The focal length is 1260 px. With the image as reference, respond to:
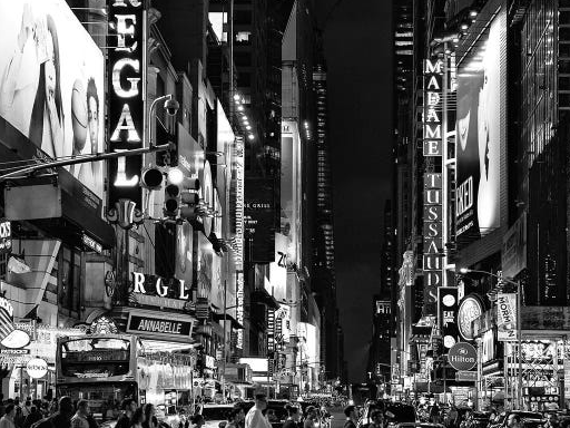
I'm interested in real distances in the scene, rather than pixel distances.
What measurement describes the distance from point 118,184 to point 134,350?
92.5ft

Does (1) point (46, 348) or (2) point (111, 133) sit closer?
(1) point (46, 348)

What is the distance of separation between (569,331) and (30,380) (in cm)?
2764

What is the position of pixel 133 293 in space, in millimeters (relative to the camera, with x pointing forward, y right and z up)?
(64128, -7719, -4043)

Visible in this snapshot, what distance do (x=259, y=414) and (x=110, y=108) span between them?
37208 mm

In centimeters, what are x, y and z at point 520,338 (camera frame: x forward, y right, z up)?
(6556, 1227, -647)

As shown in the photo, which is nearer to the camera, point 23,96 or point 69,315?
point 23,96

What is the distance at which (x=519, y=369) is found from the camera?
6671cm

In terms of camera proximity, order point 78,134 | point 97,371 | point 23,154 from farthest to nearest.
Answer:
point 78,134, point 23,154, point 97,371

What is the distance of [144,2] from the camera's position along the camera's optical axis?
2418 inches

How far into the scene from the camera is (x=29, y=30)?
4826cm

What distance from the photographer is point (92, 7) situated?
62.9 m

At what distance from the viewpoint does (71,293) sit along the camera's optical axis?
62.1m

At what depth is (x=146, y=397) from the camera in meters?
42.3

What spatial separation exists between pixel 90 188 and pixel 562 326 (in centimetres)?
2520

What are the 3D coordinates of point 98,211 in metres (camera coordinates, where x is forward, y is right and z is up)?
(60.69, -8.97, 0.13)

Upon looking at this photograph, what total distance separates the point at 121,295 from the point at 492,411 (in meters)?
21.0

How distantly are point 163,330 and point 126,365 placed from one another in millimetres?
12004

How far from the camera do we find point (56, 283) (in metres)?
58.7

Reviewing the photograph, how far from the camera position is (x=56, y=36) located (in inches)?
2093

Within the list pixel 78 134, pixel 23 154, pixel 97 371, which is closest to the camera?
pixel 97 371

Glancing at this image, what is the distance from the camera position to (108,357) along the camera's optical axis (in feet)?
122
